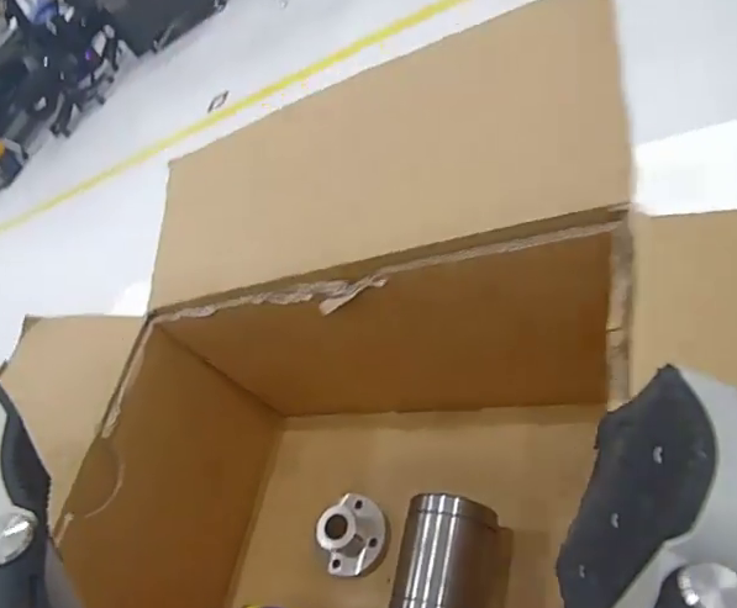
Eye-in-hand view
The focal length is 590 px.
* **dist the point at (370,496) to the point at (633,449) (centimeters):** 34
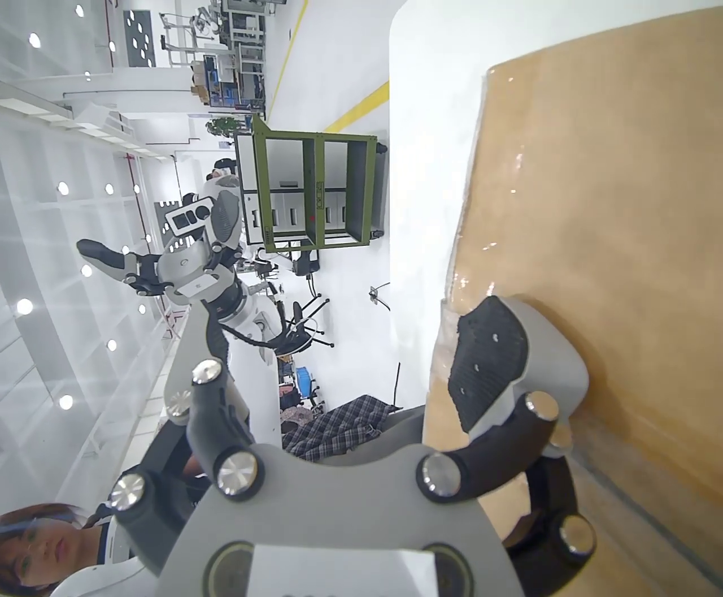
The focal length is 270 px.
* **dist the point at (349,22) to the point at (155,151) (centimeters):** 498
